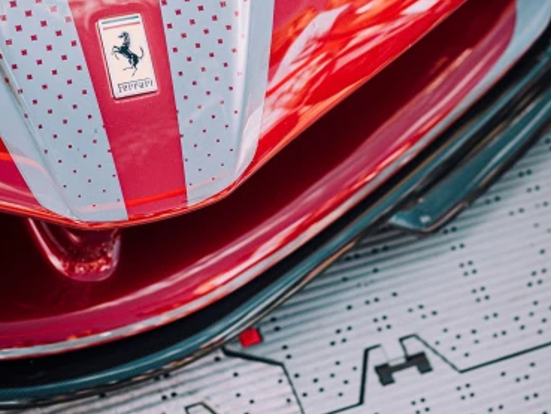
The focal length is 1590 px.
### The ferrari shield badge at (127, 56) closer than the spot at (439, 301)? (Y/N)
Y.

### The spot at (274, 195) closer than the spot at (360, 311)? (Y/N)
Y.

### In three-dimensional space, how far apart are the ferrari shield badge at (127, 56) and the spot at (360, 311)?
2.3 feet.

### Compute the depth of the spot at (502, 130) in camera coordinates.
6.9 feet.

